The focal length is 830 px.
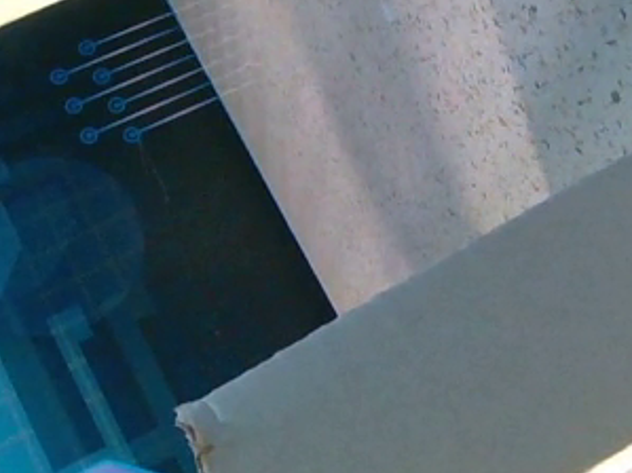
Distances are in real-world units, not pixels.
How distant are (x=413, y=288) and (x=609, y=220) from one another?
0.026 meters

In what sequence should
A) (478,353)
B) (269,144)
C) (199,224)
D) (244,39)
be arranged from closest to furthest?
(478,353) < (244,39) < (269,144) < (199,224)

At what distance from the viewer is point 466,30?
0.899 feet

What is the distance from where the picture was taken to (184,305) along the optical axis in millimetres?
820

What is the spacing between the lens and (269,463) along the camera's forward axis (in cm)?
8.6

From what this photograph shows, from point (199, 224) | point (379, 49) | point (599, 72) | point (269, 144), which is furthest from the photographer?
point (199, 224)

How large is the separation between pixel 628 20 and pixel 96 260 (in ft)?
2.295

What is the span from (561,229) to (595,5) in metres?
0.125

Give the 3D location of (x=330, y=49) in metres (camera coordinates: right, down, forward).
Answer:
(0.008, -0.094, 0.420)

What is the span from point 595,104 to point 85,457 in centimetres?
66.9

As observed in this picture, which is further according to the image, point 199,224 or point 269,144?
point 199,224

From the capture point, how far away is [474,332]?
0.092 m

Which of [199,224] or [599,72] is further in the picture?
[199,224]

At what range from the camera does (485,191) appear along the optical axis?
12.57 inches

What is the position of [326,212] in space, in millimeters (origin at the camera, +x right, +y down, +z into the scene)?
(8, -18, 607)

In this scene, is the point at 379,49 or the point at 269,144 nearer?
the point at 379,49

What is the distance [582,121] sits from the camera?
0.233 metres

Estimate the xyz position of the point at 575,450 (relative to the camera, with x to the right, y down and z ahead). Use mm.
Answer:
(28, 23, 87)

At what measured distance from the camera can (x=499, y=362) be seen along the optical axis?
91mm

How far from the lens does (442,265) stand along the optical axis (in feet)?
0.317

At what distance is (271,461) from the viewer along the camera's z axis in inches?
3.38

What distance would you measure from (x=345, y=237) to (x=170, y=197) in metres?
0.314

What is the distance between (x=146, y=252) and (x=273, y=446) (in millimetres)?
763
